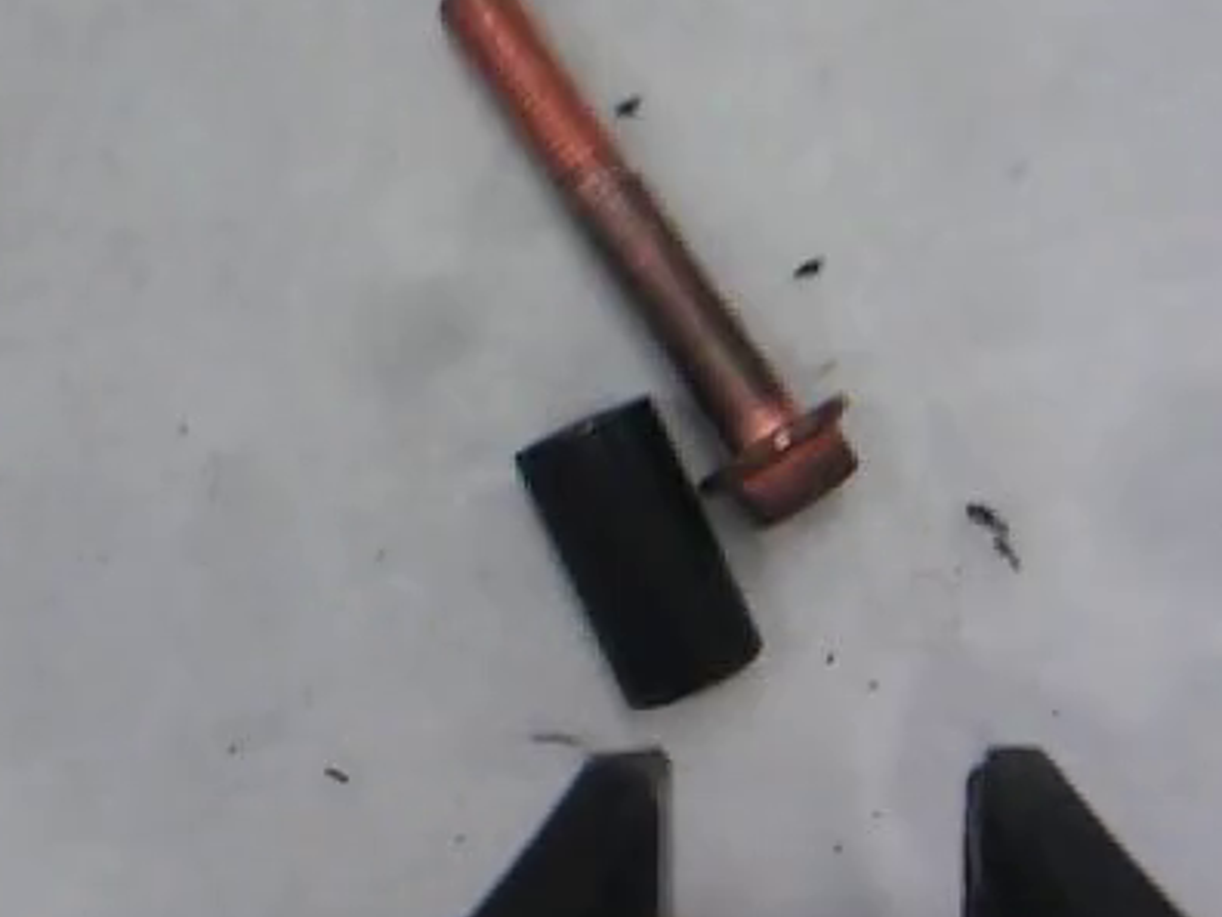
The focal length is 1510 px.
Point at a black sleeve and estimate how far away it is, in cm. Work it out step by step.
Pixel: (640, 551)
Edges: (577, 421), (703, 686)
Span in pixels = √((703 − 577)² + (686 − 421)²) = 293 px
Physical span ≈ 3.5 cm
Depth = focal length × physical span ÷ span in pixels = 1510 × 3.5 ÷ 293 = 18.0 cm
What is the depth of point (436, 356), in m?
0.19
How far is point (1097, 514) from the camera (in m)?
0.20
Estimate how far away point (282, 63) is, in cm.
18.7
